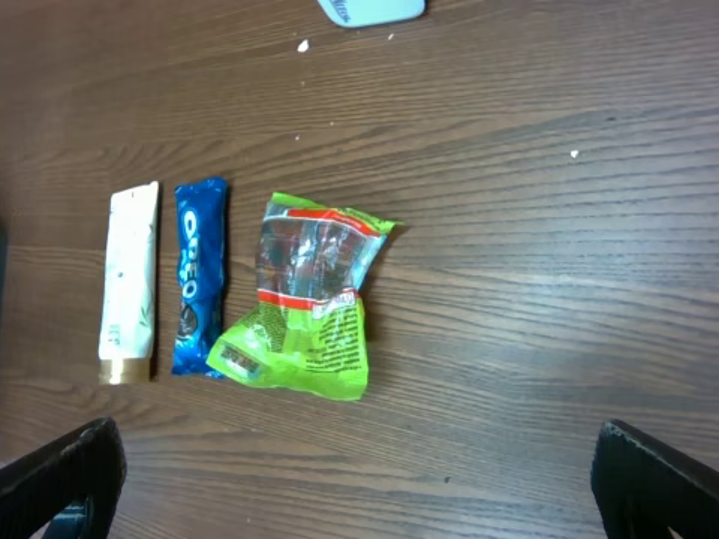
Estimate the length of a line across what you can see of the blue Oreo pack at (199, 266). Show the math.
Actual span ≈ 18.5 cm
Edges: (197, 373), (201, 181)
Apparent span = sqrt((201 - 197)^2 + (373 - 181)^2) = 192 px
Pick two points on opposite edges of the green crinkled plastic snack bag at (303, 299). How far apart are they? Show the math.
Actual span ≈ 14.9 cm
Edges: (284, 387), (324, 208)
Apparent span = sqrt((324 - 284)^2 + (387 - 208)^2) = 183 px
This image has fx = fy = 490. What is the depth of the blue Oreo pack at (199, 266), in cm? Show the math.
Distance from the camera = focal length * actual span / apparent span = 490 * 18.5 / 192 = 47.2 cm
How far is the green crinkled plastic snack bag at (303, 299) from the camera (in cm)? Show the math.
Distance from the camera = focal length * actual span / apparent span = 490 * 14.9 / 183 = 39.9 cm
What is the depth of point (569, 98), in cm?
35.5
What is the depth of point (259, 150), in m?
0.478
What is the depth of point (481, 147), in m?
0.381
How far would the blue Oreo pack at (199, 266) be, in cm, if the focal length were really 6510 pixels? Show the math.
Distance from the camera = focal length * actual span / apparent span = 6510 * 18.5 / 192 = 627.3 cm
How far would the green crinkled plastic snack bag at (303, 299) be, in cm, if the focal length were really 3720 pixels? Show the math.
Distance from the camera = focal length * actual span / apparent span = 3720 * 14.9 / 183 = 302.9 cm
